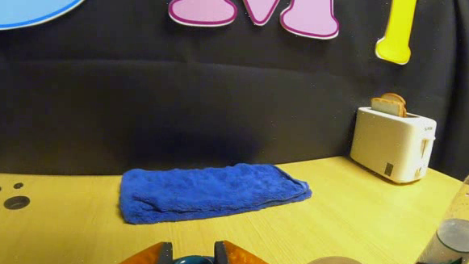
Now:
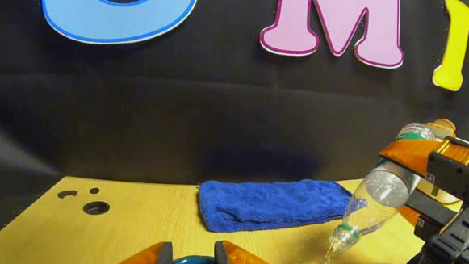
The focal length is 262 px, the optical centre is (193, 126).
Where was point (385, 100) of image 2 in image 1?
[321, 74]
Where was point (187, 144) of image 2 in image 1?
[102, 130]
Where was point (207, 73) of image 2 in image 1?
[113, 52]
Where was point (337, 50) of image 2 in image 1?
[259, 20]
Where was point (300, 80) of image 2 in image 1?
[219, 53]
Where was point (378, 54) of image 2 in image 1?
[308, 24]
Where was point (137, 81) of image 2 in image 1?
[44, 66]
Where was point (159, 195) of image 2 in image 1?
[81, 187]
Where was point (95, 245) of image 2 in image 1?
[11, 241]
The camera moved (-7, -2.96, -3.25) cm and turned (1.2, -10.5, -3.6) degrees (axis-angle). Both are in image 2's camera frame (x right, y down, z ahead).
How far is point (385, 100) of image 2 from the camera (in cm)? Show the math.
Same point in image 1: (321, 74)
Lens distortion: too large to triangulate
Depth by eye ≈ 47.6 cm
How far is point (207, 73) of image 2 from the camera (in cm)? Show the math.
Same point in image 1: (113, 52)
Lens distortion: too large to triangulate
Depth by eye ≈ 44.8 cm
